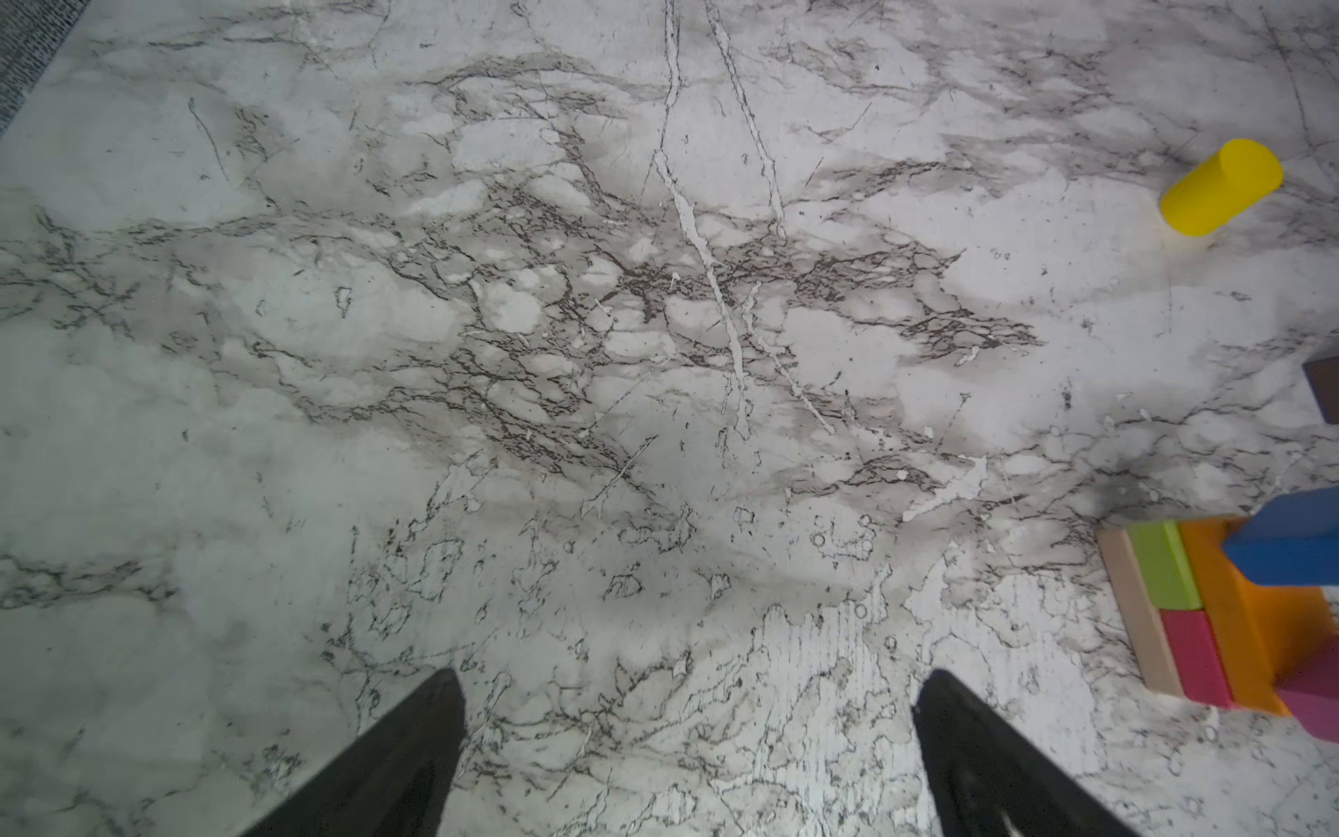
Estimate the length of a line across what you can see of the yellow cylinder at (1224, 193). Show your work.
Physical size ~ 2.8 cm
Endpoints: (1203, 162), (1237, 213)
Apparent size = sqrt((1237 - 1203)**2 + (213 - 162)**2) = 61 px
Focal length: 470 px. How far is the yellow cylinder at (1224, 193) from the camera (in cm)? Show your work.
Distance = focal length * physical size / apparent size = 470 * 2.8 / 61 = 21.6 cm
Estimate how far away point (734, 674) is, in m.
0.185
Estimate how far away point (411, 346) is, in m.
0.220
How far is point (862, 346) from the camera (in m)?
0.226
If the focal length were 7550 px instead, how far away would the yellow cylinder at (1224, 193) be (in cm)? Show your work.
Distance = focal length * physical size / apparent size = 7550 * 2.8 / 61 = 346.6 cm
